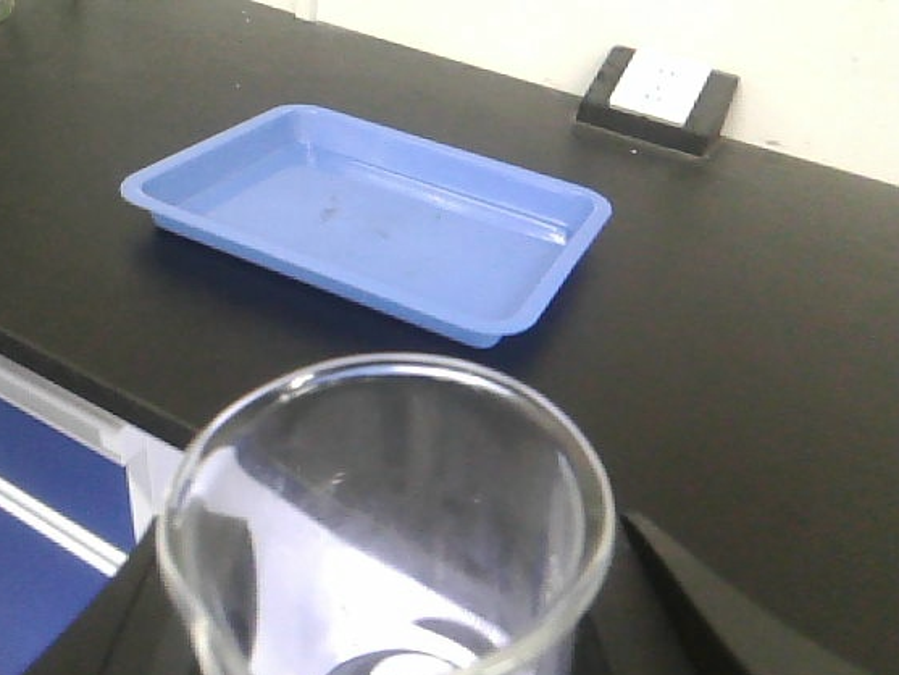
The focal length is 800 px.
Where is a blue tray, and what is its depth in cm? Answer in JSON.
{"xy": [455, 241], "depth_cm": 65.1}
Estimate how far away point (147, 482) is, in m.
0.582
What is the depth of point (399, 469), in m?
0.127
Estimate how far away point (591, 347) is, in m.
0.555
